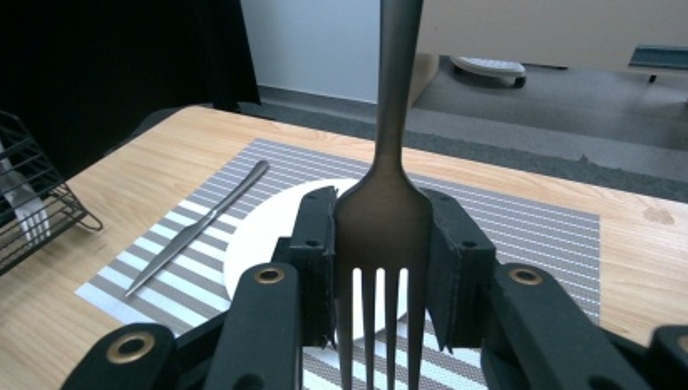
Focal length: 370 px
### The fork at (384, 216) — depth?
89mm.

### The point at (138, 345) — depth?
58mm.

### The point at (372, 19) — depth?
1424mm.

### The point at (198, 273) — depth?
363mm.

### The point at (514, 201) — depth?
399mm.

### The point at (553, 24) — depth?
1173mm.

